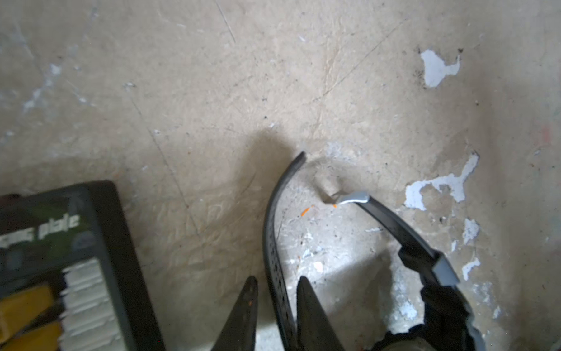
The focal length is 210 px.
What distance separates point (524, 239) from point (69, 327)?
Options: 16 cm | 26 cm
26 cm
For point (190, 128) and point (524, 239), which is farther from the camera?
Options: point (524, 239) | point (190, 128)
point (524, 239)
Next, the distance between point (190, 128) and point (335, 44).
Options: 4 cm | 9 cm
9 cm
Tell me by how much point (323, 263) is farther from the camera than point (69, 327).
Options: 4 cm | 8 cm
4 cm
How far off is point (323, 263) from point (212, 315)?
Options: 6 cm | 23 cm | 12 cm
6 cm
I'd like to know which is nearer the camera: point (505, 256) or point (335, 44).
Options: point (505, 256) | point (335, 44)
point (335, 44)
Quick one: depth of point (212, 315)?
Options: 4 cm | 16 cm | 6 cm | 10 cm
10 cm
